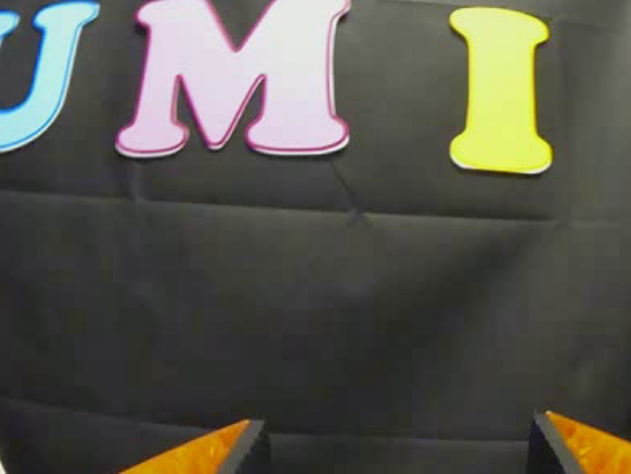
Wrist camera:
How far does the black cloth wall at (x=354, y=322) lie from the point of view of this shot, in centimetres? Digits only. 74.2
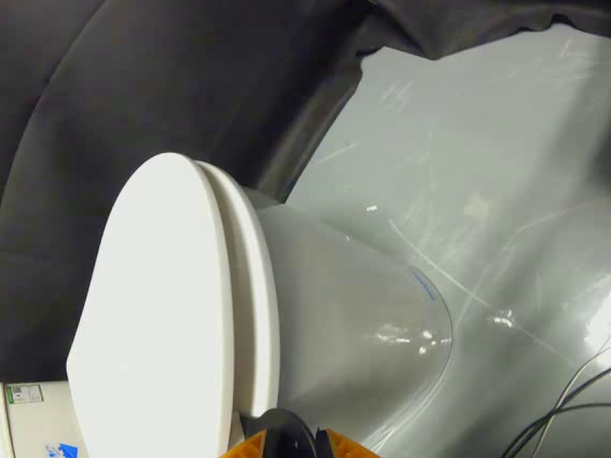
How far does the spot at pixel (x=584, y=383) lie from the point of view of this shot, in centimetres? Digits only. 20.4
